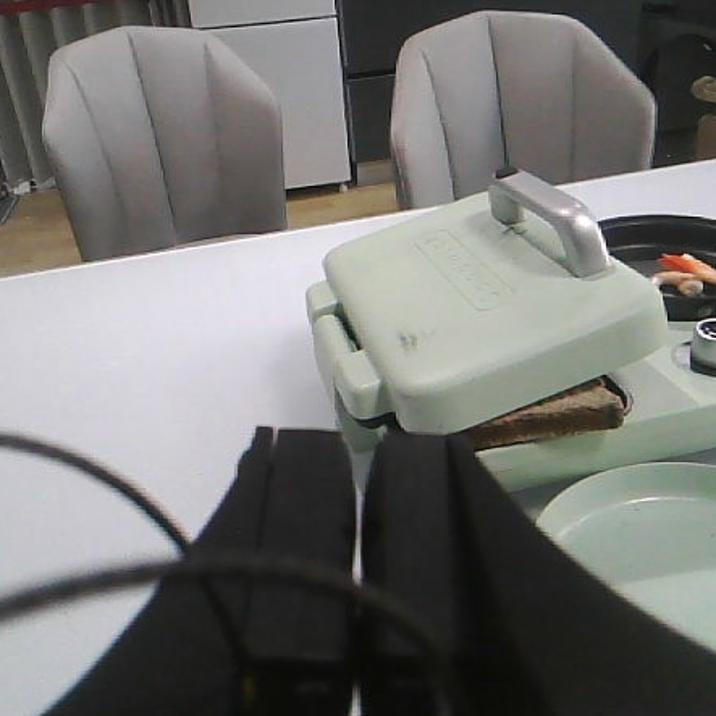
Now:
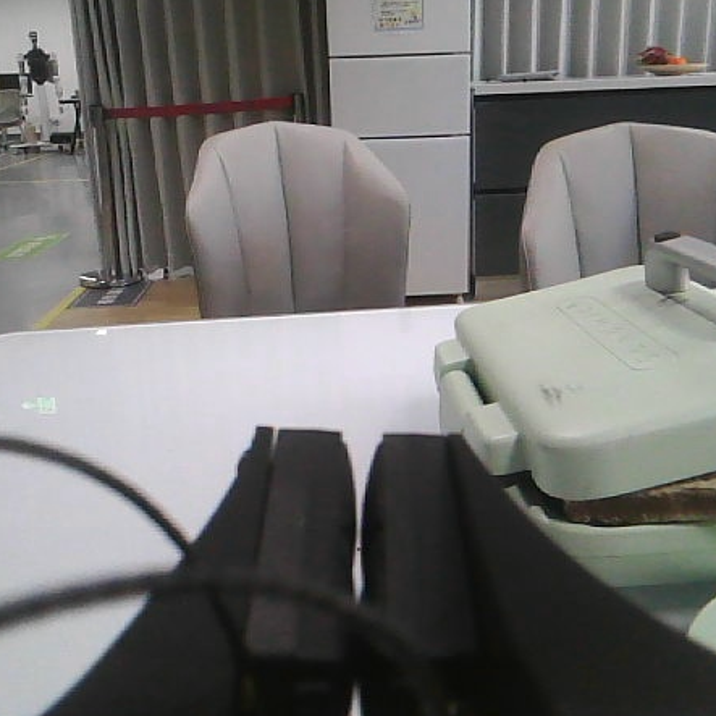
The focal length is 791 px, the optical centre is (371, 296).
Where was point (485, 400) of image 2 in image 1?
[354, 344]
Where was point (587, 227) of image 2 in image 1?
[453, 121]
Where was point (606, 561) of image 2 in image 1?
hidden
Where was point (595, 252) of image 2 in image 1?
[463, 146]
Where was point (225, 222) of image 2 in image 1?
[87, 141]
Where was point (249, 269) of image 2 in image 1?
[120, 187]
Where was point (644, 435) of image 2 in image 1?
[485, 375]
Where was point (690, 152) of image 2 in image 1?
[546, 39]
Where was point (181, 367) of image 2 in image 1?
[61, 321]
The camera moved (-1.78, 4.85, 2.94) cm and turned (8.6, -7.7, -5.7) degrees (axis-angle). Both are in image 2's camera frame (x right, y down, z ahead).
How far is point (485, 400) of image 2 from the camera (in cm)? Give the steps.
Match in image 1: (354, 344)
Lens distortion: small
With the camera's turn undone = (354, 344) rotated by (-8.6, 7.7, 5.7) degrees = (451, 469)
Shift in y = 469 - 400 = 69 px
Pixels from centre = 469 - 296 = 173 px
Depth = (focal length * move down - pixels from centre * move ahead) / shift = (791 * 4.85 - 173 * 2.94) / 69 = (3836.35 - 508.62) / 69 = 3327.73 / 69 = 48.2 cm
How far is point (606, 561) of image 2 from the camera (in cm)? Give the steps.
Match in image 1: hidden, so can't triangulate
Depth by eye: about 38.4 cm
